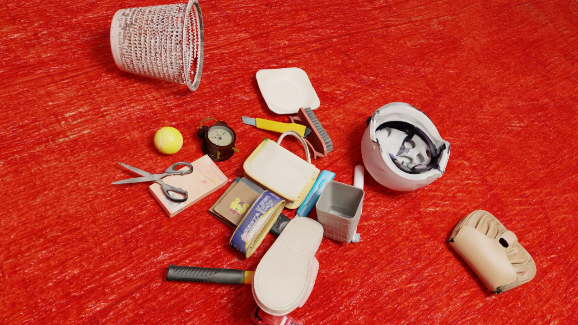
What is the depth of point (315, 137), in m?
1.07
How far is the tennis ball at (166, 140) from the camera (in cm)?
96.6
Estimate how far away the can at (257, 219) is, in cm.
89.8
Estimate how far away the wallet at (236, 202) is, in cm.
94.6
